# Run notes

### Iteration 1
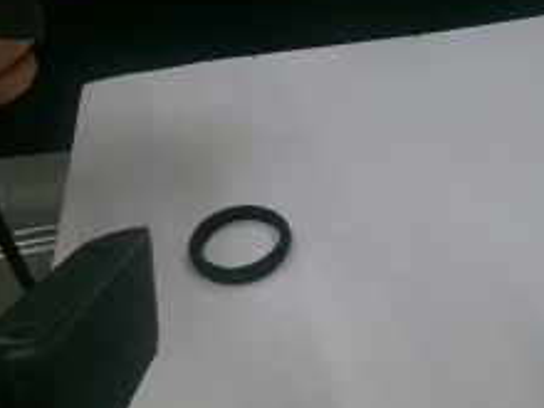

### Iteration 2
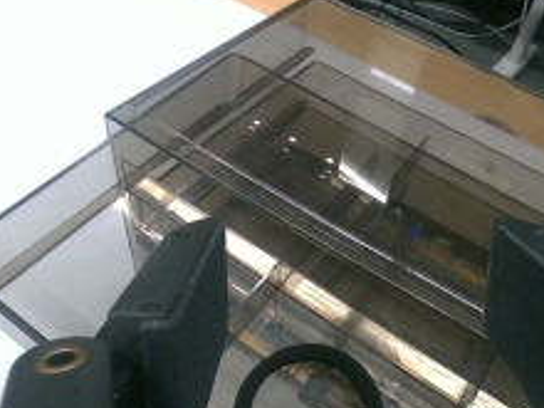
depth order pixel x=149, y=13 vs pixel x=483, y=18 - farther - pixel x=483, y=18
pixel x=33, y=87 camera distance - 359 millimetres
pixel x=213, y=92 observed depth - 221 millimetres
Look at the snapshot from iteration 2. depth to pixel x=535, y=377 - 81 millimetres
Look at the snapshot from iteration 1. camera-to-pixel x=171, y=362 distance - 214 millimetres
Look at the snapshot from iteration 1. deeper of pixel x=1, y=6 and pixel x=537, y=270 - pixel x=537, y=270
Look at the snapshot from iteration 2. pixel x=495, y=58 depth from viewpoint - 1743 millimetres
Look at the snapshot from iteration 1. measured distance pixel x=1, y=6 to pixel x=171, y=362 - 136 millimetres
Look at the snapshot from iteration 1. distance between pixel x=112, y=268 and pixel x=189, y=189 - 220 millimetres
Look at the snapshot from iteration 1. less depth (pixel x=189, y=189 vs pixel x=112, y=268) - pixel x=112, y=268
